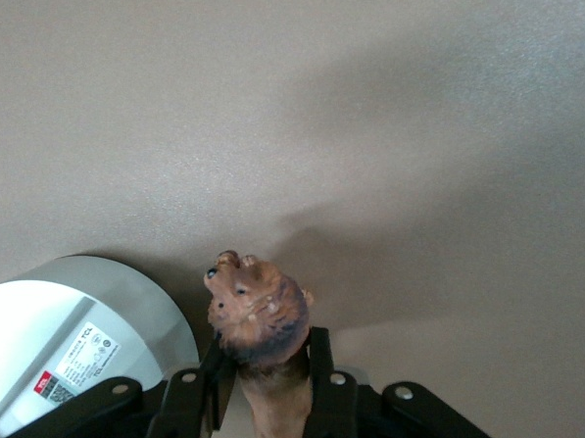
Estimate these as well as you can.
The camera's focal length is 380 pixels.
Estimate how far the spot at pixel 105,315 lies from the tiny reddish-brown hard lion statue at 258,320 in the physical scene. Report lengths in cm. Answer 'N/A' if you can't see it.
Best guess: 8.6 cm.
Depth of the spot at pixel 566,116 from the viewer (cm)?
It's roughly 16.2 cm from the lens.
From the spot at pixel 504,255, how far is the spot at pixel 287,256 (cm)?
Around 10.3 cm.
